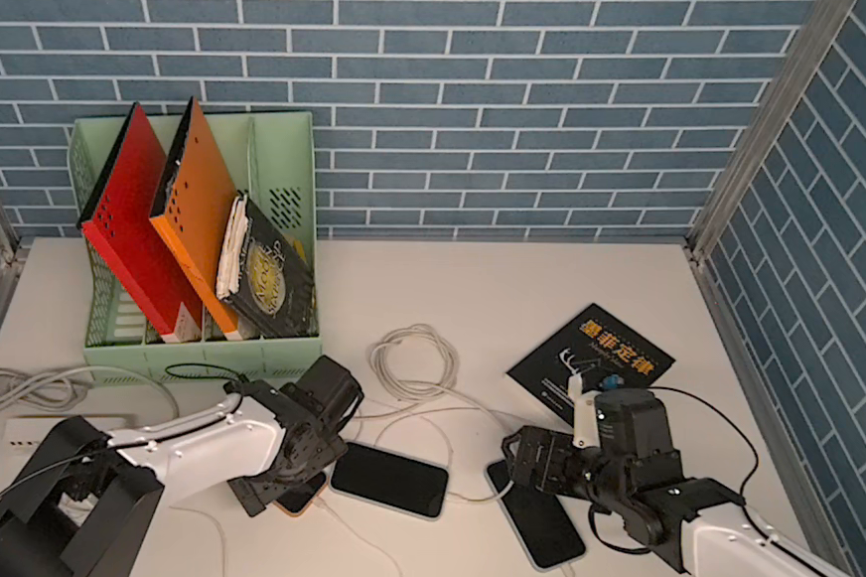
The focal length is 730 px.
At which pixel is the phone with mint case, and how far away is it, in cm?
(405, 481), 95.1 cm
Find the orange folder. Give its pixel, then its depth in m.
(196, 199), 0.957 m
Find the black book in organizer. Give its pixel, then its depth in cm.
(264, 273), 98.5 cm
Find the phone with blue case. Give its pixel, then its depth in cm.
(540, 522), 91.6 cm
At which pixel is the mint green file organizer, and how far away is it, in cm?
(270, 159), 106.8 cm
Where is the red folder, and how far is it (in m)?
(116, 214), 0.864 m
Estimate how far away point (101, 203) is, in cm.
85.7
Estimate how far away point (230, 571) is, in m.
0.882
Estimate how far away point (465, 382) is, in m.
1.056
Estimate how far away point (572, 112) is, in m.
1.075
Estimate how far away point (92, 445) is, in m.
0.511
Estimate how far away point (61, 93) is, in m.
1.049
